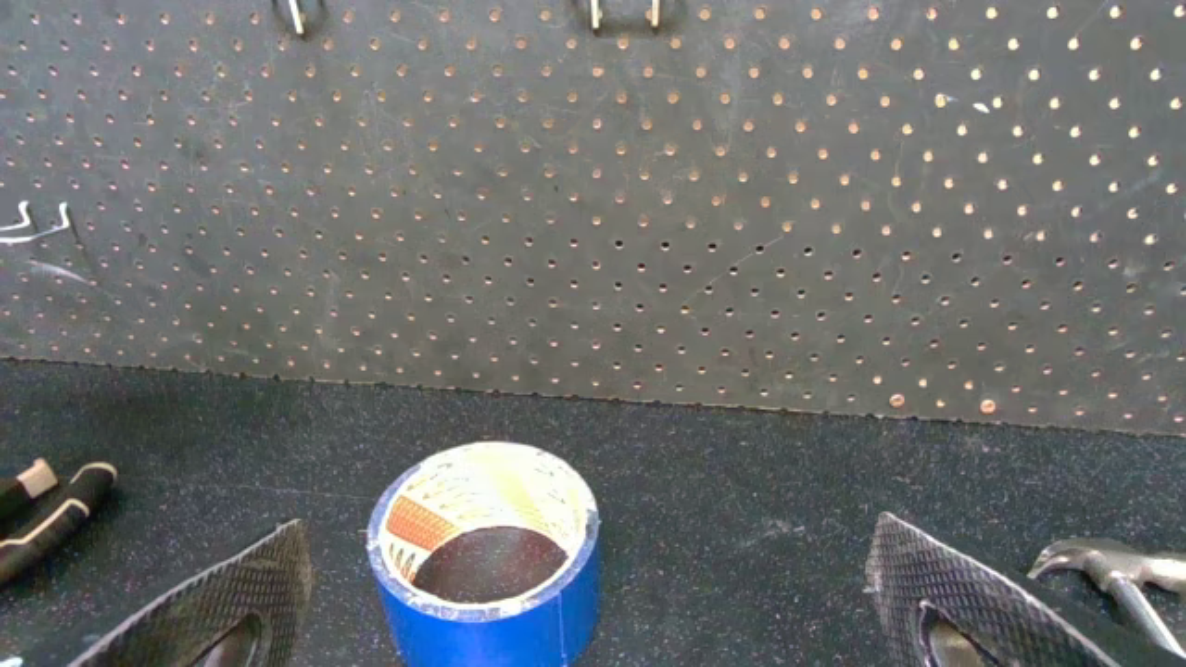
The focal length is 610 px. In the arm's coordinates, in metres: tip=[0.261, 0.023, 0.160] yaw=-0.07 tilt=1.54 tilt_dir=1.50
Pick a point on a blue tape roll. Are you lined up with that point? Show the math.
Blue tape roll: pixel (486, 553)
Where the gripper would land if lowered vertically: below the picture
Error right in the picture ≈ -0.052 m
Error up in the picture ≈ 0.124 m
Picture right, in the arm's axes = (cos(yaw), sin(yaw)) = (cos(-0.07), sin(-0.07)) = (0.998, -0.070)
Picture up, in the arm's axes = (-sin(yaw), cos(yaw)) = (0.070, 0.998)
Move = error right × picture right + error up × picture up = -0.052 × (0.998, -0.070) + 0.124 × (0.070, 0.998) = (-0.043, 0.127) m
New position = tip + move = (0.261, 0.023) + (-0.043, 0.127) = (0.218, 0.150) m
Distance to move = √((-0.043)² + 0.127²) = 0.134 m
Lined up (within 0.02 m)? 0.134 ≥ 0.02, so no
